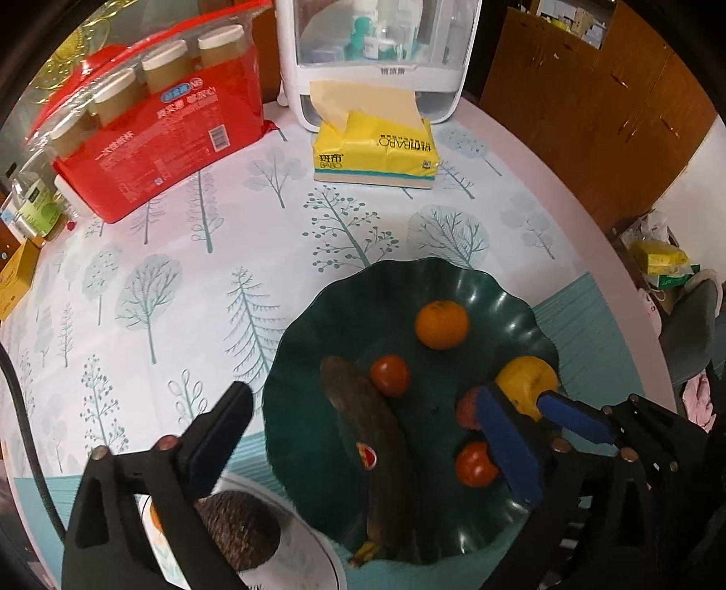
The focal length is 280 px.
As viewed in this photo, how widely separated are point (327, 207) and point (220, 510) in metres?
0.280

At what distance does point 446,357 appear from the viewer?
8.31 inches

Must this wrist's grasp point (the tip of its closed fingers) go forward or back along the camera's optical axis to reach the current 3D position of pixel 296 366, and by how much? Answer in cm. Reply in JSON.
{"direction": "forward", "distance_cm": 6.1}

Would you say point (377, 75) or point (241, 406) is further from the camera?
point (377, 75)

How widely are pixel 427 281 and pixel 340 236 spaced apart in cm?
9.5

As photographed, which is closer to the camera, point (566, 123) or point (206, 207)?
point (206, 207)

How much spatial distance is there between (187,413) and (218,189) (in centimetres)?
25.5

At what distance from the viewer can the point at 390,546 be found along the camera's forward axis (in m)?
0.132

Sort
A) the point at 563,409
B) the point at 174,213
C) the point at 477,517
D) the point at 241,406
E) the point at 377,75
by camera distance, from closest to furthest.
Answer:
the point at 241,406 → the point at 563,409 → the point at 477,517 → the point at 377,75 → the point at 174,213

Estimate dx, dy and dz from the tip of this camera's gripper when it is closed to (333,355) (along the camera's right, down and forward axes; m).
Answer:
(-0.020, 0.001, 0.074)

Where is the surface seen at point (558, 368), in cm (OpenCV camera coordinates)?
(16.8, 5.2, 19.0)

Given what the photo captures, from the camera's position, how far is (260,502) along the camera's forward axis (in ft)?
0.470

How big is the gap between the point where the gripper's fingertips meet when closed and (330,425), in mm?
80

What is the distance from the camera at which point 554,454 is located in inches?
2.41

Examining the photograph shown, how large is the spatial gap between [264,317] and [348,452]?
5.05 inches

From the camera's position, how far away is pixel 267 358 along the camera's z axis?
212 mm

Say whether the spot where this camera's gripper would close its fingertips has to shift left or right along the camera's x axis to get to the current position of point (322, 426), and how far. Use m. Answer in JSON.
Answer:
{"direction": "left", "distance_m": 0.027}

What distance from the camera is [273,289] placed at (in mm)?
236

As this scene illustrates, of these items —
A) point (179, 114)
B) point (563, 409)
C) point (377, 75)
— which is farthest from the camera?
point (377, 75)

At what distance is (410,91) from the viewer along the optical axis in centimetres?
26.6

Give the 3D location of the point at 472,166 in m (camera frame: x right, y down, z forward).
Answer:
(0.149, -0.189, 0.320)

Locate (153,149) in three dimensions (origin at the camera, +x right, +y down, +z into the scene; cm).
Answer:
(-24.9, -18.9, 22.3)

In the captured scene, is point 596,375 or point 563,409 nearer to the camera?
point 563,409

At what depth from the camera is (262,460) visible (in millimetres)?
179

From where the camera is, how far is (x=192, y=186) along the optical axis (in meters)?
0.291

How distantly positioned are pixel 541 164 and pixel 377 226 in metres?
0.334

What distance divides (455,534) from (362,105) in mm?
402
